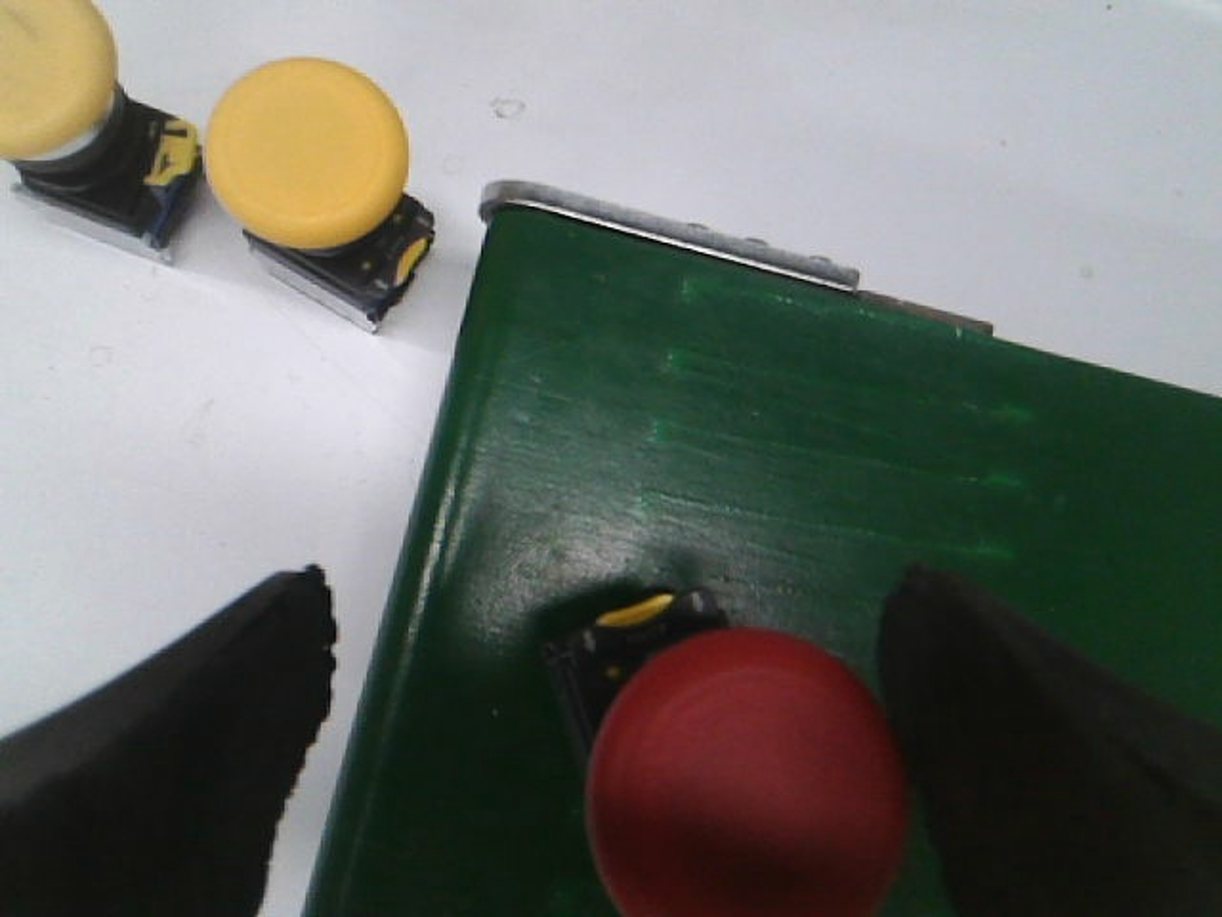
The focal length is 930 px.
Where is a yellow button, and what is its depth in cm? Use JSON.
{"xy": [308, 142], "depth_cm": 18.3}
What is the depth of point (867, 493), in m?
0.20
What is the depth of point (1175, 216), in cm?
29.7
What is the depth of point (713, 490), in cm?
19.1
